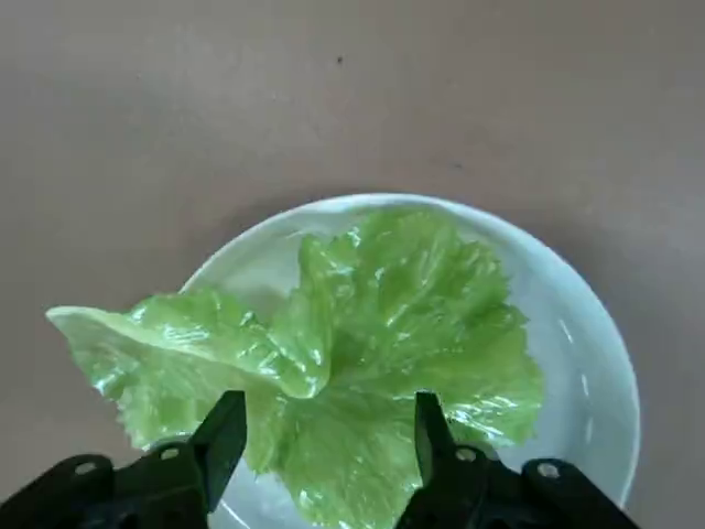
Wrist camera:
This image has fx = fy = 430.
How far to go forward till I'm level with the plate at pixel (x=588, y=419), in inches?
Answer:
0.4 inches
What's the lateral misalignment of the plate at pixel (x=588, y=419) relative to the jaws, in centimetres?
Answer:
right by 10.0 centimetres
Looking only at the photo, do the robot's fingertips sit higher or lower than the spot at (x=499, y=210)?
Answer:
lower
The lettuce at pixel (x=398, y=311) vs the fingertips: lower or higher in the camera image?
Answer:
higher
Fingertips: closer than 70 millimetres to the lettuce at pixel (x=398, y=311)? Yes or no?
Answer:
yes
